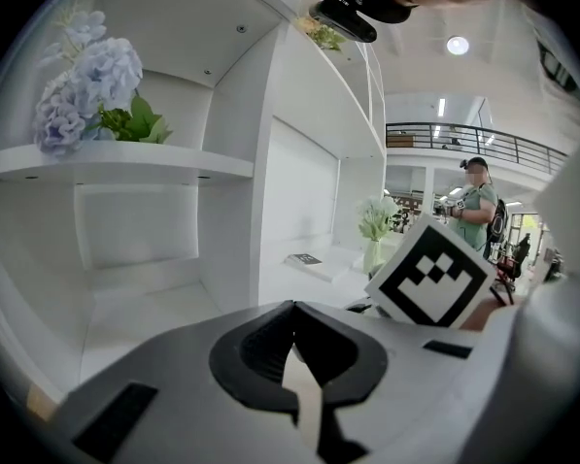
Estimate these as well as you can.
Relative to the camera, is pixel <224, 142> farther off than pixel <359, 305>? yes
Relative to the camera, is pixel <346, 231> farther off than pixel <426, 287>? yes
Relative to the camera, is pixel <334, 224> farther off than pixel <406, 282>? yes
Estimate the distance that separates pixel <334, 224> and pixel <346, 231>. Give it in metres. 0.081
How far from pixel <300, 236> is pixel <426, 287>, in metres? 0.581
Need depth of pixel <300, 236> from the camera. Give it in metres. 0.641
